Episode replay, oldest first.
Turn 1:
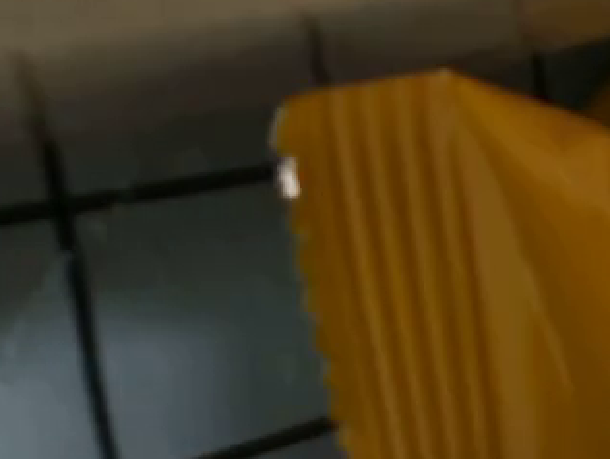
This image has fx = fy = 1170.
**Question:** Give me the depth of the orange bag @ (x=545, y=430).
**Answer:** 3.2 inches

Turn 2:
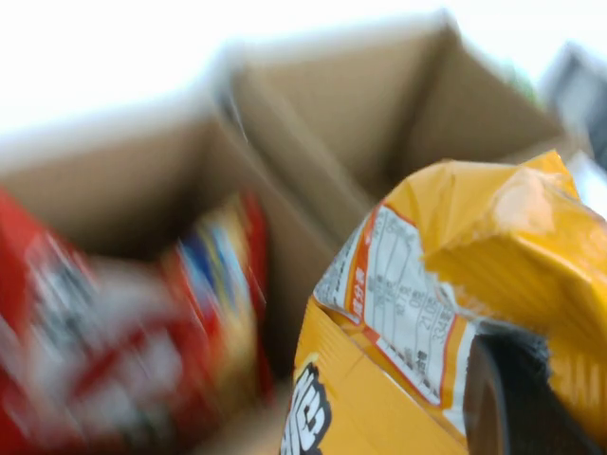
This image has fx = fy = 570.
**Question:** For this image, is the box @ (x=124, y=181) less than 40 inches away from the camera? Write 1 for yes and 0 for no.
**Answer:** 1

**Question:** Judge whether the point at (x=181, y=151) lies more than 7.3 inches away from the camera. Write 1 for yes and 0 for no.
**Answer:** 1

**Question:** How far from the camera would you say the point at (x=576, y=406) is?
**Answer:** 3.5 inches

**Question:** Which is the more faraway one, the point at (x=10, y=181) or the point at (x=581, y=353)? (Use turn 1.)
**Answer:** the point at (x=10, y=181)

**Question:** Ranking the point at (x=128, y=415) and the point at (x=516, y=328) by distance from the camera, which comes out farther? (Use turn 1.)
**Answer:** the point at (x=128, y=415)

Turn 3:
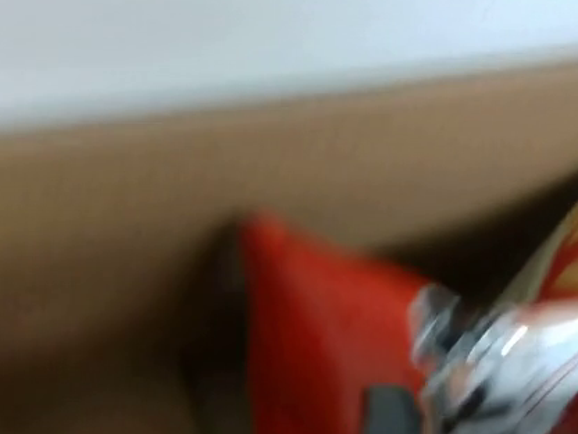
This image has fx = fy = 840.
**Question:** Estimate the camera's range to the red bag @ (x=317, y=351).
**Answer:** 9.8 inches

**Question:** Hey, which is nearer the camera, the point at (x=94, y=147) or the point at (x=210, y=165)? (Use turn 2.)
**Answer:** the point at (x=94, y=147)

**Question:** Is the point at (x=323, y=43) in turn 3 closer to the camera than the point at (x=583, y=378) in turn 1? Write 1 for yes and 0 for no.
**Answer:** 0

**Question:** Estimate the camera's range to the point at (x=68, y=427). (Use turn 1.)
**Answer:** 6.4 inches

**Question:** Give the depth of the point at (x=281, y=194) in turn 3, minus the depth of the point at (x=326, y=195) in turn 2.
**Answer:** -4.0 inches

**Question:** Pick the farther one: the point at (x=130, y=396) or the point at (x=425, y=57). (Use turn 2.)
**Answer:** the point at (x=425, y=57)

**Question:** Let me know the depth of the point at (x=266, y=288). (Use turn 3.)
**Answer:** 10.3 inches

